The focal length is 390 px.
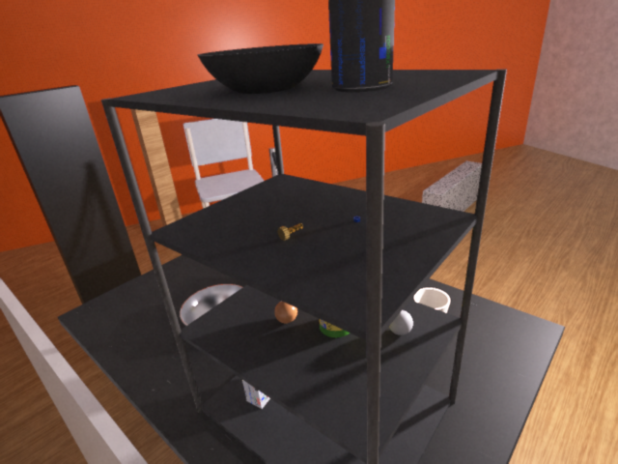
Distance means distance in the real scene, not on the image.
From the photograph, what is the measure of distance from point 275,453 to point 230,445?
0.092 meters

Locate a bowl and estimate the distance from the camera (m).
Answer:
(262, 67), 0.400 m

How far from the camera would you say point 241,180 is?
264.7cm

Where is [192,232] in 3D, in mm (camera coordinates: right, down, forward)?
(-176, 1, 586)

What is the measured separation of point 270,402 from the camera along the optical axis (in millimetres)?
776

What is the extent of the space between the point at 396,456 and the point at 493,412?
21.8cm

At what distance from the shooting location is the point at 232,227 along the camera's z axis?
59.1 cm

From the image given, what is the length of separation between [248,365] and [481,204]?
42.6cm

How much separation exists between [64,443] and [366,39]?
1.810 meters

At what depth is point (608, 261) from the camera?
7.517 feet

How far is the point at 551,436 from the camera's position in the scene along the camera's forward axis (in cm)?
138.3

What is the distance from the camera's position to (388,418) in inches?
20.01

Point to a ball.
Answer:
[285, 312]

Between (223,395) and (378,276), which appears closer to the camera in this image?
(378,276)

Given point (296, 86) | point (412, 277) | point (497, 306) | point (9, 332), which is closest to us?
point (412, 277)

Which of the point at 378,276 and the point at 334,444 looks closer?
the point at 378,276

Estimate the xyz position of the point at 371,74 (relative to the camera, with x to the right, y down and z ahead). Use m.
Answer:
(0.063, -0.158, 0.390)

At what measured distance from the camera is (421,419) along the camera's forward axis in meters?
0.721

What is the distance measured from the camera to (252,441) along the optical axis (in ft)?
2.315
